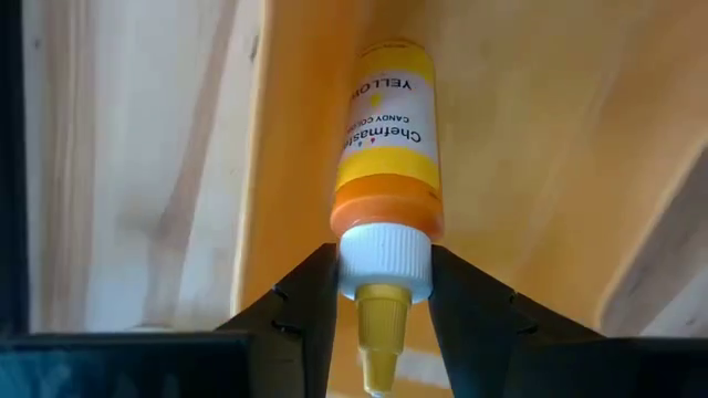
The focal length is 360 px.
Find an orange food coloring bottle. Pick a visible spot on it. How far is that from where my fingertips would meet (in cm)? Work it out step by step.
Where the fingertips would meet: at (389, 264), depth ~ 11.0 cm
Orange food coloring bottle: at (387, 210), depth ~ 9.5 cm
Forward = object depth - fingertip depth = 9.5 - 11.0 = -1.5 cm
Right of the fingertips ~ -0.2 cm
Down from the fingertips ~ -1.7 cm
Straight-line distance = sqrt(forward**2 + right**2 + down**2) = sqrt((-1.5)**2 + (-0.2)**2 + (-1.7)**2) = 2.3 cm
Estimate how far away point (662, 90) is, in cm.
15.5
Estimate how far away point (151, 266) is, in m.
0.216
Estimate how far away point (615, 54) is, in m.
0.150
